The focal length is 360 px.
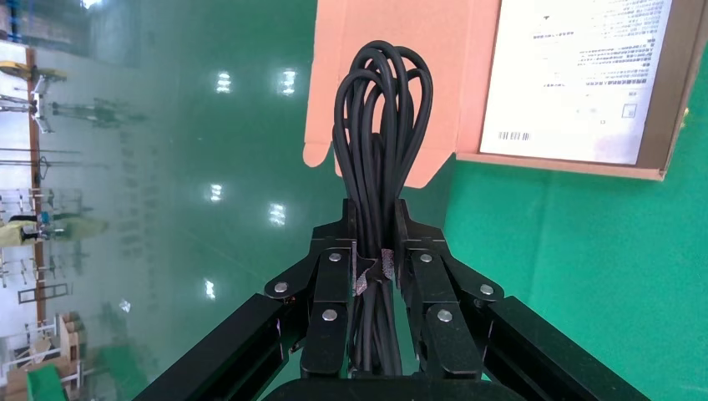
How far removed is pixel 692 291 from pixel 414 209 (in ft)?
0.909

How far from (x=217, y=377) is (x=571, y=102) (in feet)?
1.277

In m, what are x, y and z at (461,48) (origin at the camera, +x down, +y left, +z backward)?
(-0.160, -0.108, -0.368)

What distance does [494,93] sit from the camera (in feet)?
1.308

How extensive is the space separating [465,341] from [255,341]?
0.052m

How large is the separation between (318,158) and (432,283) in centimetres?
41.0

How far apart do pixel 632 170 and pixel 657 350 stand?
0.536ft

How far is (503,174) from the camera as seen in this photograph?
400 millimetres

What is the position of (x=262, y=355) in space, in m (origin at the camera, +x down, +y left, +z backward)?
(0.040, 0.025, -0.097)

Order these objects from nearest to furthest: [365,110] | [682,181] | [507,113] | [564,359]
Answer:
[564,359], [365,110], [682,181], [507,113]

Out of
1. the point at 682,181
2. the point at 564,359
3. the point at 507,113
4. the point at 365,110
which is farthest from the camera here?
the point at 507,113

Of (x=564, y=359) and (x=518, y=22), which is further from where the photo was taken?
(x=518, y=22)

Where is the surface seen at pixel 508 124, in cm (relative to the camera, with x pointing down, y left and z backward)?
(-8.7, -16.6, -39.2)

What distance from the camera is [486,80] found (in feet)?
1.344

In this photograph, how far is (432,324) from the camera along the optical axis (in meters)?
0.092

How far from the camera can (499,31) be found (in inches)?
15.37

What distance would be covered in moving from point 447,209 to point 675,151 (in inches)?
8.54

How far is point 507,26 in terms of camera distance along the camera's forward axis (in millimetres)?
385

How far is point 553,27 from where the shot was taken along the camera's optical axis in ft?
1.174

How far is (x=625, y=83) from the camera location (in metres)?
0.324

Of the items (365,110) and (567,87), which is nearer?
(365,110)

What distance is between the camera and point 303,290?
0.110m

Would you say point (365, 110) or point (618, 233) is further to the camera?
point (618, 233)
